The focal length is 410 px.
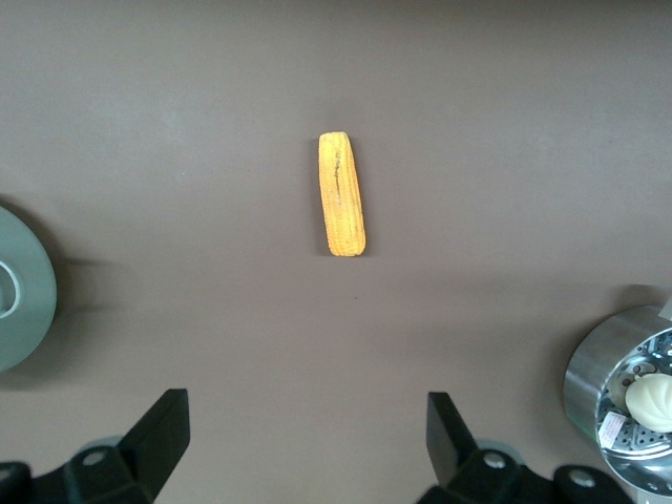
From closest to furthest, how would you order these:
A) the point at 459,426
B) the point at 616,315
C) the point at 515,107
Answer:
the point at 459,426 → the point at 515,107 → the point at 616,315

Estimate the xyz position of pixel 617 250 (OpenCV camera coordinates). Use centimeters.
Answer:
(38.3, -0.4, 55.2)

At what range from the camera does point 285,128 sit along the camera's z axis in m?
0.529

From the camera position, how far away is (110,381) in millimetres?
587

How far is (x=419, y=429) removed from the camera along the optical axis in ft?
1.960

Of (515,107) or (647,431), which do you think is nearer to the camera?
(515,107)

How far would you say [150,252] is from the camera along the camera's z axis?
0.557 m

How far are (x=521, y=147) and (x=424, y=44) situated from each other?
7.18 inches

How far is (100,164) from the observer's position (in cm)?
53.8

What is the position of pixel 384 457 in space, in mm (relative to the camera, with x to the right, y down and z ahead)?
(69, 305, 605)

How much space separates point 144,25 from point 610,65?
0.595 metres

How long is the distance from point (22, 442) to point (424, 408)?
60.1cm

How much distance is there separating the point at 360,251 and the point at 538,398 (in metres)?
0.348

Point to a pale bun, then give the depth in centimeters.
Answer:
(651,399), 54.6 centimeters

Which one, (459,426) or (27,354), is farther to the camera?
(27,354)

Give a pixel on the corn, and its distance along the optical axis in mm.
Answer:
(342,209), 495 mm

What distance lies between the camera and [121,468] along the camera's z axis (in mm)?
105

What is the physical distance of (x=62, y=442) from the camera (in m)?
0.603

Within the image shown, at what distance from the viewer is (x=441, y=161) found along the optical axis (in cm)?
53.4
